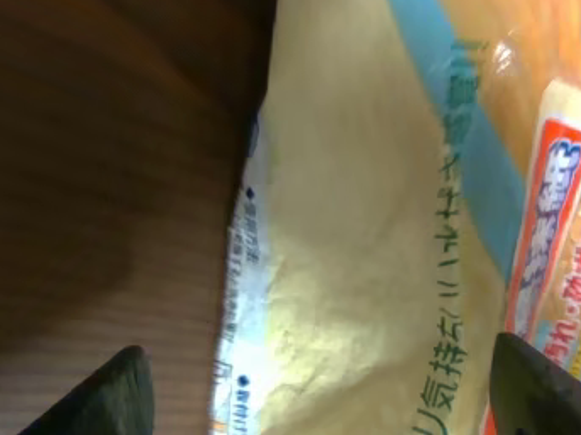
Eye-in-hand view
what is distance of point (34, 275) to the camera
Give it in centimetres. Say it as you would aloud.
Eleven centimetres.

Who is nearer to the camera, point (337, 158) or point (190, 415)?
Point (337, 158).

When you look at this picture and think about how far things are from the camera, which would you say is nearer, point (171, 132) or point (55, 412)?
Point (55, 412).

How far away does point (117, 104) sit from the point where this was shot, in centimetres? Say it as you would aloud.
Eleven centimetres.

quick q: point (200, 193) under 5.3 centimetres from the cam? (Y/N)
N.

